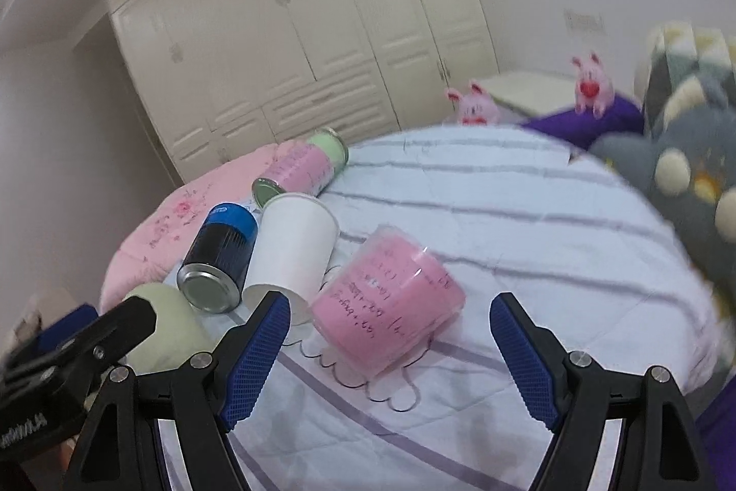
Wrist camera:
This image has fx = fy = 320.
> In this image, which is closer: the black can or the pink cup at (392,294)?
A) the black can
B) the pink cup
B
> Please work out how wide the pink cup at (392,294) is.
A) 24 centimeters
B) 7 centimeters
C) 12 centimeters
B
